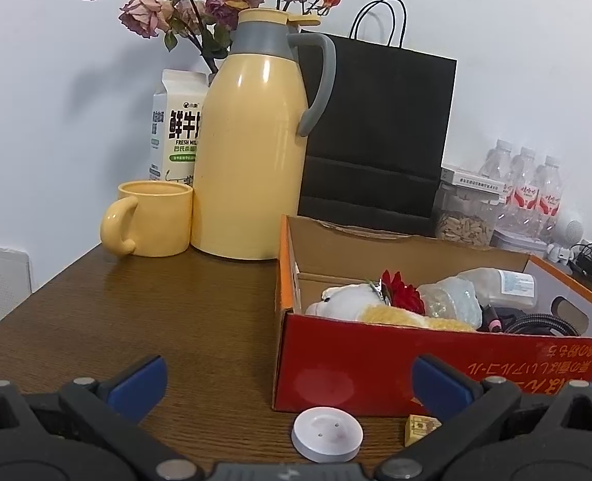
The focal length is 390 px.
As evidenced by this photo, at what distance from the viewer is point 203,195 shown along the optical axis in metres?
0.459

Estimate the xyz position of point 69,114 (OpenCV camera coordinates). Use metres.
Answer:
(-0.460, -0.266, 0.662)

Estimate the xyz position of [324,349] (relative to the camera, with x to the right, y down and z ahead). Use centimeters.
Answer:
(1.6, 6.0, 20.7)

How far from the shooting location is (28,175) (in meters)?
0.694

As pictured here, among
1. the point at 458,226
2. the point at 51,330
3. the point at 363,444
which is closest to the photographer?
the point at 363,444

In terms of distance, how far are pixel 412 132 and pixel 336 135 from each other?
0.393ft

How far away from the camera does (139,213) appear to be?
16.46 inches

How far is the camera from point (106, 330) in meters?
0.278

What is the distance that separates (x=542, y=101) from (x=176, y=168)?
722 mm

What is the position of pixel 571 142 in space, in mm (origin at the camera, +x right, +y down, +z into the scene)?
(607, -225, 671)

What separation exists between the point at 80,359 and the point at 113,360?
0.026 metres

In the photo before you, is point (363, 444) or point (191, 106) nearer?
point (363, 444)

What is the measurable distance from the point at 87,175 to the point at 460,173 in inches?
27.25

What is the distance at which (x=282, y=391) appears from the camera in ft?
0.711

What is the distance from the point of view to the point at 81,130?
672 millimetres

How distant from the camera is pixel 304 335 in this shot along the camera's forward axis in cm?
20.4

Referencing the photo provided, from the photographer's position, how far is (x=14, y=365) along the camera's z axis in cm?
20.7

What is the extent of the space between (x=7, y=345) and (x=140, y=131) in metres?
0.541

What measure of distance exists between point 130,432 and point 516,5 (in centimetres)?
89.5

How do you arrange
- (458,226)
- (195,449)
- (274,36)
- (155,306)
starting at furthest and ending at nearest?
(458,226)
(274,36)
(155,306)
(195,449)

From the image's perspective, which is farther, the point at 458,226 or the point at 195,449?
the point at 458,226

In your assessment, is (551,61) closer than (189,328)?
No

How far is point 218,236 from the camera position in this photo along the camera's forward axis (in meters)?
0.460
